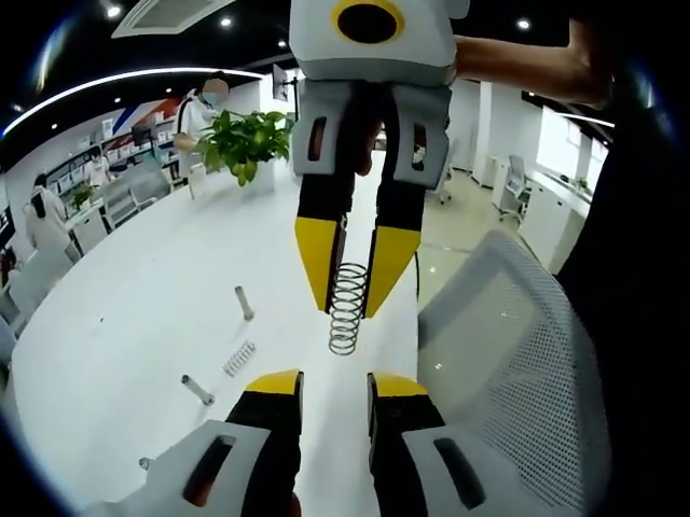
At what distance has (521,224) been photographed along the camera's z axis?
6.653ft

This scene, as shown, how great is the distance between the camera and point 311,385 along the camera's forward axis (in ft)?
0.779

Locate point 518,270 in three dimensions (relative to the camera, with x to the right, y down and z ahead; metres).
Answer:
(0.189, 0.002, 0.187)

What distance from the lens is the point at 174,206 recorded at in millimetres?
768

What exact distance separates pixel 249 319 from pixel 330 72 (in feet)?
1.035

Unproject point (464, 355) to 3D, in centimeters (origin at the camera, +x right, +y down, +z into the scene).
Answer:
(15.8, 11.0, 24.2)

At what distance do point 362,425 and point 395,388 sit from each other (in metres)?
0.157

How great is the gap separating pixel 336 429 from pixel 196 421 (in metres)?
0.163

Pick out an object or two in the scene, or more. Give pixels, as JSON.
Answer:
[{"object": "mesh chair", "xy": [518, 357]}]

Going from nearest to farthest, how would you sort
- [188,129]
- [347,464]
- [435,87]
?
[435,87] → [347,464] → [188,129]

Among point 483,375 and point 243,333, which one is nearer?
point 483,375

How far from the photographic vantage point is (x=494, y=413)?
170 mm

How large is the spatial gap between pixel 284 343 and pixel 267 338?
0.080ft

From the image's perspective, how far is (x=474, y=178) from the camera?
4010 mm

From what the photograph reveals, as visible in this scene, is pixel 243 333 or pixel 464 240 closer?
pixel 243 333

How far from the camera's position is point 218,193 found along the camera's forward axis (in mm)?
834

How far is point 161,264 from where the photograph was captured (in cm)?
42.7

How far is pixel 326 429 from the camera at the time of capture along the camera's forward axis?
19.4 centimetres
